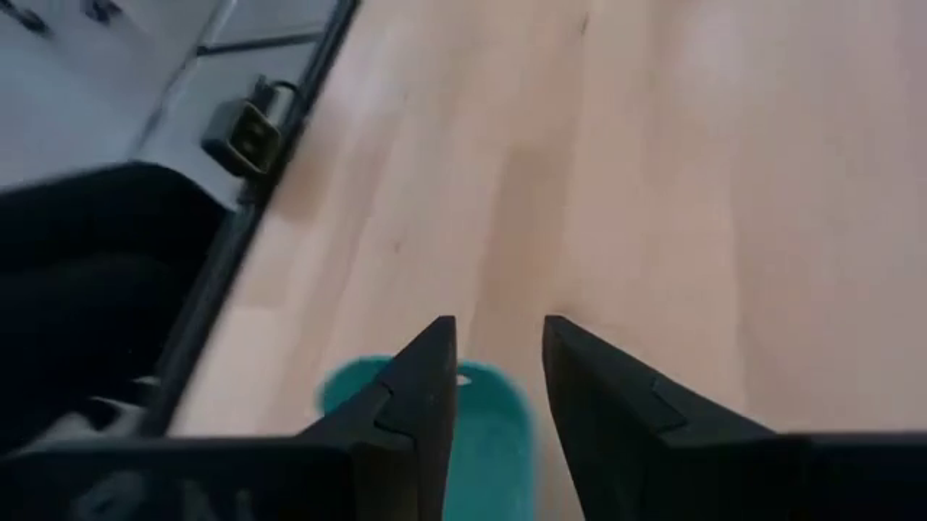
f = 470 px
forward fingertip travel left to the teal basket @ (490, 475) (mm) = 65
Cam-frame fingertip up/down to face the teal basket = down
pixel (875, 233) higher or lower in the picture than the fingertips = higher
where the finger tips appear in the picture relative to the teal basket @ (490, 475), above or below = above
